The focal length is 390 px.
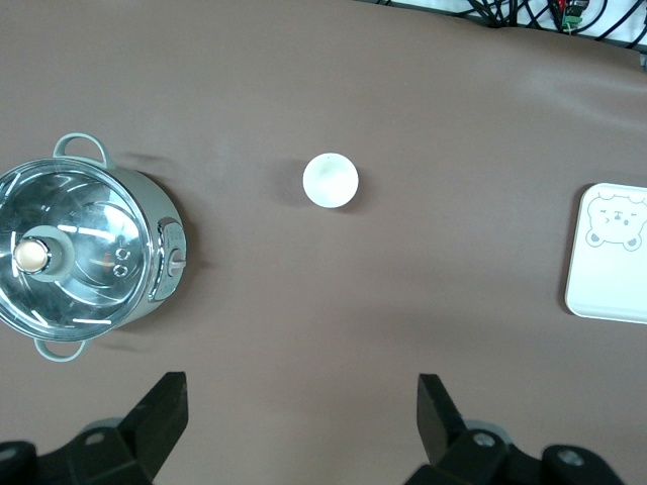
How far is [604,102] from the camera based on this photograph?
627mm

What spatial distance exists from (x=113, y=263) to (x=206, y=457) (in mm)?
371

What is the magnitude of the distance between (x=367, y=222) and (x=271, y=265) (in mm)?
172

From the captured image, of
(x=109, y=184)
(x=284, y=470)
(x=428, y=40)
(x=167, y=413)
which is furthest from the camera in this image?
(x=284, y=470)

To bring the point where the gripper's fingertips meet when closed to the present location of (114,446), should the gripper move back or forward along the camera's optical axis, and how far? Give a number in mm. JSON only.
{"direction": "back", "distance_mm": 62}

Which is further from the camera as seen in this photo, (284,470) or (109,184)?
(284,470)

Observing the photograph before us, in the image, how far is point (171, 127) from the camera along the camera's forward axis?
2.062ft

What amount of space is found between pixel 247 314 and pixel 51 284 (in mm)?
280

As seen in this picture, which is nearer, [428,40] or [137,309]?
[137,309]

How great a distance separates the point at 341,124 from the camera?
62.9cm

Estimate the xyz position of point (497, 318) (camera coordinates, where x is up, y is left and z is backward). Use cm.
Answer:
(-12.0, -28.6, -65.1)

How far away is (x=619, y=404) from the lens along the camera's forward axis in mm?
662

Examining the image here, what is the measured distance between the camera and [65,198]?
1.834ft

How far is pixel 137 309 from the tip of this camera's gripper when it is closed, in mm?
451

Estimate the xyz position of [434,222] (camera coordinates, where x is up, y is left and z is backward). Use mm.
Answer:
(39, -176, -640)

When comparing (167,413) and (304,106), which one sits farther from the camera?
(304,106)

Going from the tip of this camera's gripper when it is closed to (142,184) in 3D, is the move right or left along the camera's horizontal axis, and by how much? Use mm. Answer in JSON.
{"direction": "left", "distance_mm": 254}

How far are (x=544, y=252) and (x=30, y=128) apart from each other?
2.826 feet

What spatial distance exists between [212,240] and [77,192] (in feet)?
0.665

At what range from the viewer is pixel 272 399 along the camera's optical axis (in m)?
0.660

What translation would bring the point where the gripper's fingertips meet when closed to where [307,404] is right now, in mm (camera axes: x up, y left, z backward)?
(-205, 22, -496)

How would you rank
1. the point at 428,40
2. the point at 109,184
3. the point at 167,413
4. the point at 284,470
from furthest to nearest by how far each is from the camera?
the point at 284,470 > the point at 428,40 > the point at 109,184 > the point at 167,413

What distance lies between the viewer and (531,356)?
2.152 feet

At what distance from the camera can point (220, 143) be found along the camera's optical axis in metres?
0.631

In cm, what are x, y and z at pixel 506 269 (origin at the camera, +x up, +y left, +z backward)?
(-3.7, -29.8, -64.6)

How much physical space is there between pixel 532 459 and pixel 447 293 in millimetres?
563

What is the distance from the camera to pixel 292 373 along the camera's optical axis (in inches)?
25.86
